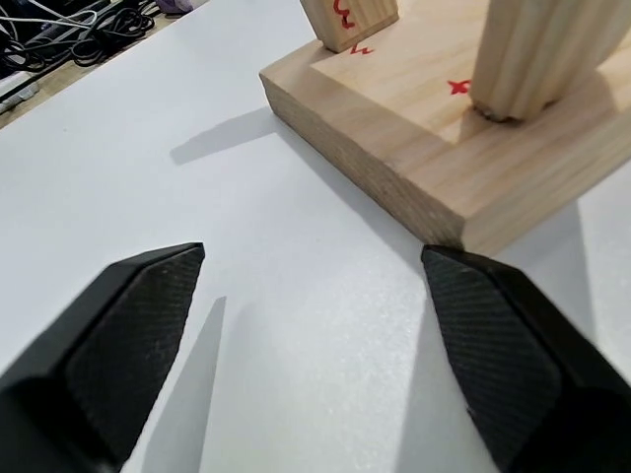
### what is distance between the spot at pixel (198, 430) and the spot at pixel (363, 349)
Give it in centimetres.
Looks like 5 centimetres.

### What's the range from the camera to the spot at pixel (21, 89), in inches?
I'd say 17 inches.

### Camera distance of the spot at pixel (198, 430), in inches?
Around 4 inches.

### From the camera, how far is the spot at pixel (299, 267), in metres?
It's roughly 0.12 metres from the lens.

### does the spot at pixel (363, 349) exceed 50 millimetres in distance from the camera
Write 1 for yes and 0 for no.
1

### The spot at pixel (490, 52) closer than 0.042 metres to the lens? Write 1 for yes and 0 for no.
0

